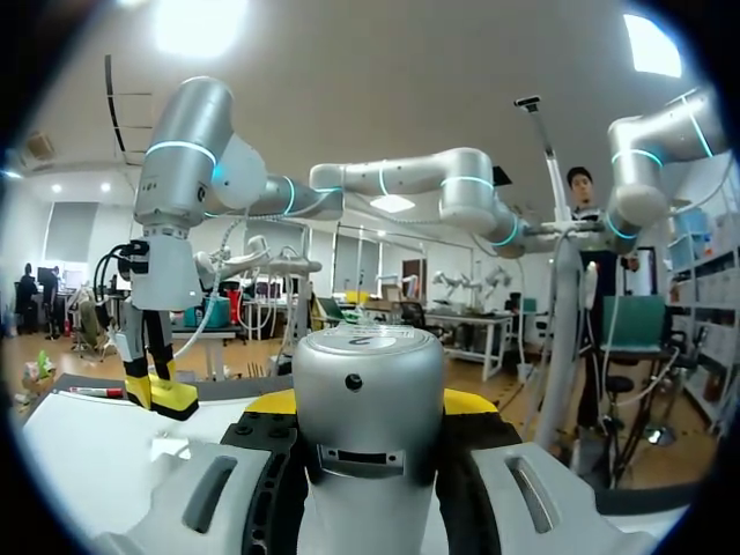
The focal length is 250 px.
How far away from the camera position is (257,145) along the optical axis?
228.4 cm

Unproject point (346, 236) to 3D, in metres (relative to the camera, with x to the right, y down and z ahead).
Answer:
(-0.620, -1.048, 5.024)

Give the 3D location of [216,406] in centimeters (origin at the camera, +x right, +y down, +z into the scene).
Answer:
(-27.8, 21.0, 32.4)

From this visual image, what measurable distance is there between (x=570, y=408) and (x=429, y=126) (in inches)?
109.46

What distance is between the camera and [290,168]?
294.3cm

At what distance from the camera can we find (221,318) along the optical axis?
116.9cm

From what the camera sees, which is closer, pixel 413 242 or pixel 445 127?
pixel 445 127

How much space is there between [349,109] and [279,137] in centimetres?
91.7

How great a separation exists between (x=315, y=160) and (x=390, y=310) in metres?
2.684

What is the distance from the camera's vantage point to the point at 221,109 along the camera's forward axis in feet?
0.624

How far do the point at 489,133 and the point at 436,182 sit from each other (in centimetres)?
214.4

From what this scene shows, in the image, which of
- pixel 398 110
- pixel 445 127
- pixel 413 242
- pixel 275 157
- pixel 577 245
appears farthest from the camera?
pixel 413 242

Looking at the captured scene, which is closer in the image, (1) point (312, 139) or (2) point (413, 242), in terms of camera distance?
(1) point (312, 139)

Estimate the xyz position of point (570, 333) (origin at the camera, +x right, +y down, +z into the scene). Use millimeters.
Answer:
(667, 161, 633)

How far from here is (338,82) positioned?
4.725ft

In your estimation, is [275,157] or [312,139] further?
[275,157]

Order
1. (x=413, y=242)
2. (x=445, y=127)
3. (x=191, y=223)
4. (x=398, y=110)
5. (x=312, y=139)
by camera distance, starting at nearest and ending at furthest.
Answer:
(x=191, y=223)
(x=398, y=110)
(x=445, y=127)
(x=312, y=139)
(x=413, y=242)

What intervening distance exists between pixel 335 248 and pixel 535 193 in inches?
151.14

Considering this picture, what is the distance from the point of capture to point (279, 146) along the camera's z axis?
2.369m

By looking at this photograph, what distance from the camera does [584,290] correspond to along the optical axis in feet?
2.058

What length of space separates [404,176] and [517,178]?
303.7 cm

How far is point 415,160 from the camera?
516 millimetres

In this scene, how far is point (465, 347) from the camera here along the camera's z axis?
348.6cm
